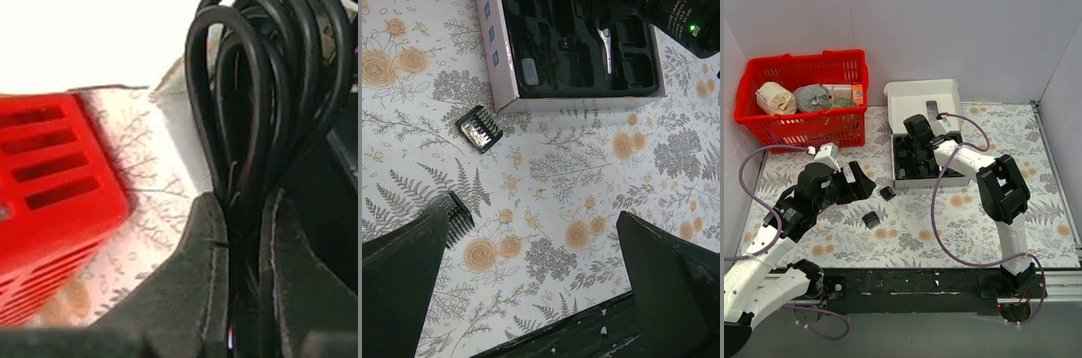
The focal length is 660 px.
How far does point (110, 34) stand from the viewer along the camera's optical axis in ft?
0.73

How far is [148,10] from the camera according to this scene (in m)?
0.22

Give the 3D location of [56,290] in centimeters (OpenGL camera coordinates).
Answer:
(-7.0, -6.4, -39.9)

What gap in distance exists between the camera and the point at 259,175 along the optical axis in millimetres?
131

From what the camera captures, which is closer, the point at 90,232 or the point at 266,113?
the point at 266,113

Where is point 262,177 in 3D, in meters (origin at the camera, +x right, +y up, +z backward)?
(0.017, 0.000, -0.131)

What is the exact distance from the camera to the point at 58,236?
1.016 feet

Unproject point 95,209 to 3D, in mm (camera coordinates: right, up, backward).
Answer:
(-40, -14, -329)

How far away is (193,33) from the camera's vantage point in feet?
0.44

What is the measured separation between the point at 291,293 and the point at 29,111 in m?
0.27

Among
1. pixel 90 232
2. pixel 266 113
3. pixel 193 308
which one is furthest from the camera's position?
pixel 90 232

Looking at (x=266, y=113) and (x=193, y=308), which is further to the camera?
(x=266, y=113)

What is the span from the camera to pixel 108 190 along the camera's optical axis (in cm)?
33.7

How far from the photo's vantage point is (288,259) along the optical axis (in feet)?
0.35

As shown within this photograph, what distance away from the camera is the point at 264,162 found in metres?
0.13

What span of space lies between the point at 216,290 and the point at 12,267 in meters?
0.22

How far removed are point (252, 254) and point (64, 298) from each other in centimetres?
32.1

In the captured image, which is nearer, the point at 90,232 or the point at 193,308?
the point at 193,308

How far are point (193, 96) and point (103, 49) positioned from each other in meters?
0.09

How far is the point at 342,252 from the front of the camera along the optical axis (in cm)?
21.0

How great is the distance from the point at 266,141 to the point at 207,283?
0.133ft

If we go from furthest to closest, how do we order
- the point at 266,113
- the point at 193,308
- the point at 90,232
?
the point at 90,232 > the point at 266,113 > the point at 193,308

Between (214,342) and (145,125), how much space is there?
258 millimetres
